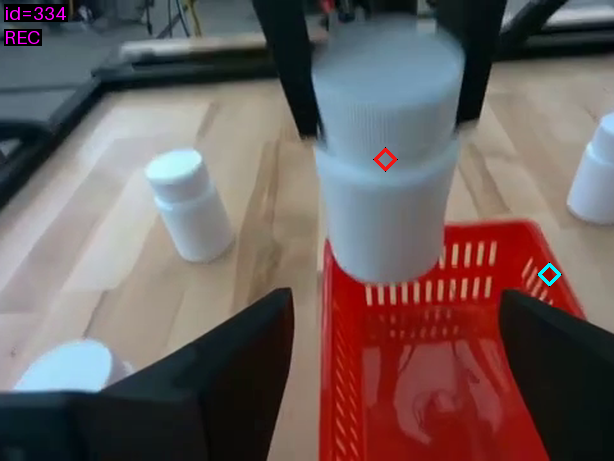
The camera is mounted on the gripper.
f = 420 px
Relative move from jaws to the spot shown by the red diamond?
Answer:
Left: 0.2 in; up: 1.6 in; back: 0.2 in
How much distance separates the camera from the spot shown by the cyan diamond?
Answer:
7.8 in
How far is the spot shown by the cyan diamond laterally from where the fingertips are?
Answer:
Right: 3.1 in
